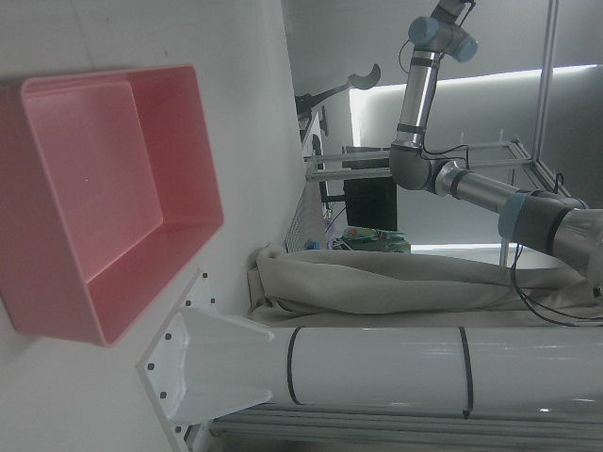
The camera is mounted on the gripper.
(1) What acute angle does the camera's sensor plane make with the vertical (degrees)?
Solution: 12
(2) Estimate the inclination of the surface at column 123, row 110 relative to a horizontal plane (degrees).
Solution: 1
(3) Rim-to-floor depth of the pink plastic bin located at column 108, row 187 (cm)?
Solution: 9.9
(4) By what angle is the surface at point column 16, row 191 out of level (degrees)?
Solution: 85
